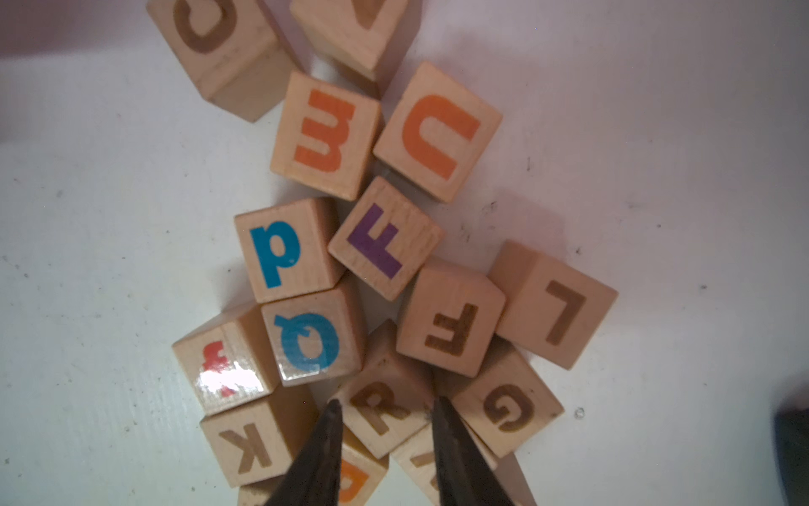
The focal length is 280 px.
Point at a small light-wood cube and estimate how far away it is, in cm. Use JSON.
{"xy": [557, 306], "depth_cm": 9.5}
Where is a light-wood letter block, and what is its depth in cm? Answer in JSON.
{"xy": [386, 239], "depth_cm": 9.5}
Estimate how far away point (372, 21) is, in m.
0.085
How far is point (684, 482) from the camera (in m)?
0.138
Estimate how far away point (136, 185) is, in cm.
12.4
